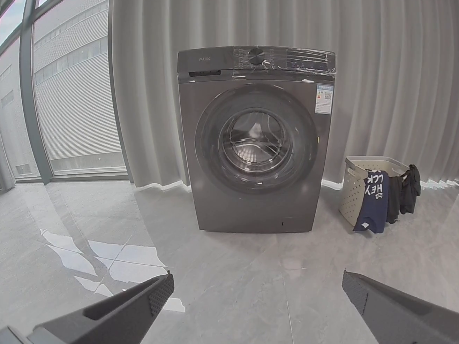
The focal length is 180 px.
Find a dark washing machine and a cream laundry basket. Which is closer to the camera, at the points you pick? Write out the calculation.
Dark washing machine: pixel (255, 107), depth ≈ 65.4 cm
Cream laundry basket: pixel (351, 195), depth ≈ 96.1 cm
Compare the depths: 65.4 < 96.1
Answer: dark washing machine
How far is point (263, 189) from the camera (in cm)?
80.7
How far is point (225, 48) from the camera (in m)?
0.55
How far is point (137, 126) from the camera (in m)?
1.17
